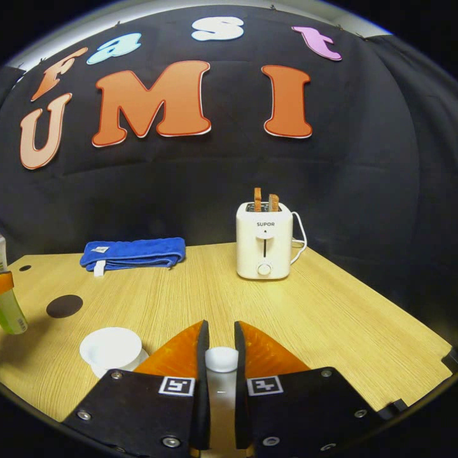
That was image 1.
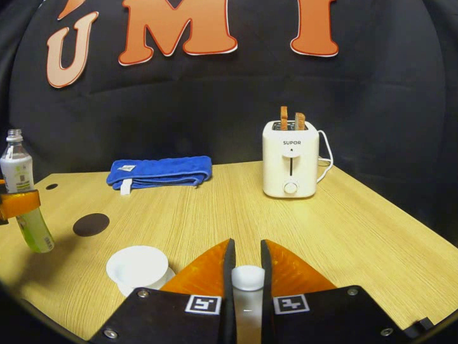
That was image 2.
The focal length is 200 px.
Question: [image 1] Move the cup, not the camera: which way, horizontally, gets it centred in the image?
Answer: Right

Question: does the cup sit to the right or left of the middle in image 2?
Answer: Left

